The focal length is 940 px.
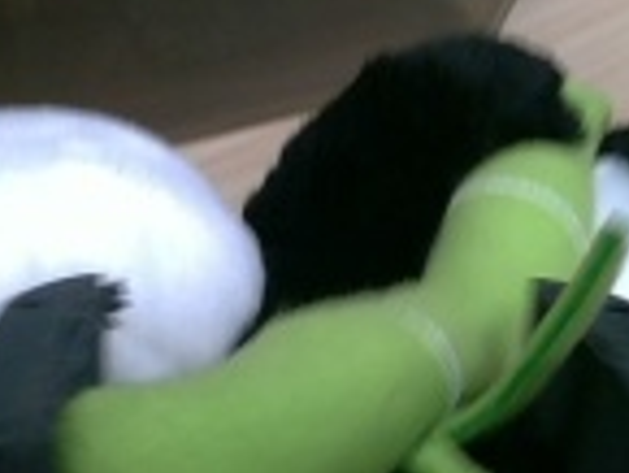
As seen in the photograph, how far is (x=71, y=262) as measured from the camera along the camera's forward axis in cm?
11.0

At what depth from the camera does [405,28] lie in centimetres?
29.5

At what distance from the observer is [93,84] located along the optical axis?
0.808 feet

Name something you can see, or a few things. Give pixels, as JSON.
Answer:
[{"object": "green plush stalk", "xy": [297, 418]}]

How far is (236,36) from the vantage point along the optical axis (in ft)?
0.856

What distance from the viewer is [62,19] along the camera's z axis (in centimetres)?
22.7

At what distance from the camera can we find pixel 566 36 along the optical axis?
1.174 ft

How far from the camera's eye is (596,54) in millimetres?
354

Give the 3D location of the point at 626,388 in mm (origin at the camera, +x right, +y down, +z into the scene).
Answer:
(27, 13, 83)

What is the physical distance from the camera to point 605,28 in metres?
0.367
